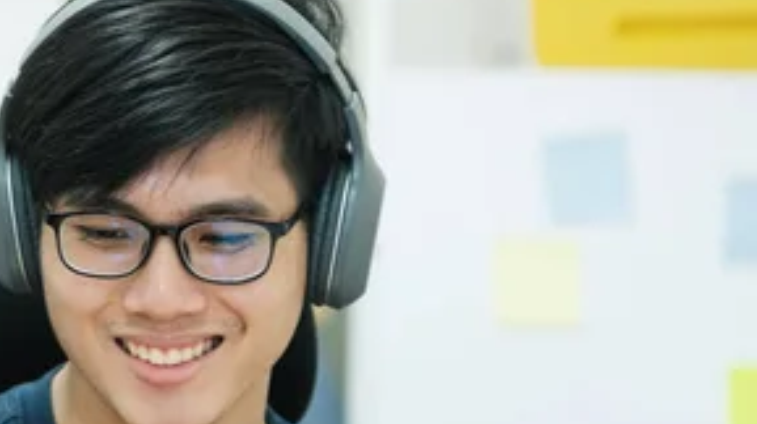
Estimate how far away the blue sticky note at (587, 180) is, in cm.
325.0
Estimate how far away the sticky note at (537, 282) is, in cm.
325.5
